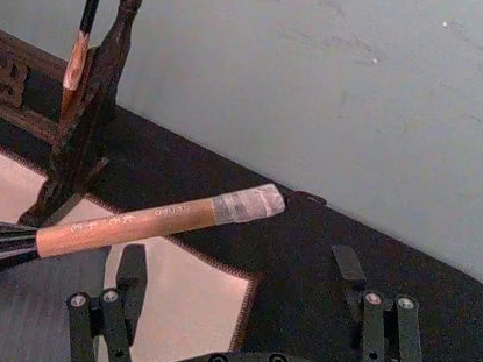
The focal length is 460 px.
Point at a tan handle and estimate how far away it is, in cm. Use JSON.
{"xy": [130, 231], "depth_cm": 17.4}
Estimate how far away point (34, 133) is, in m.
0.309
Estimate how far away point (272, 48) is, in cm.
43.4
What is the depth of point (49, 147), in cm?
37.3
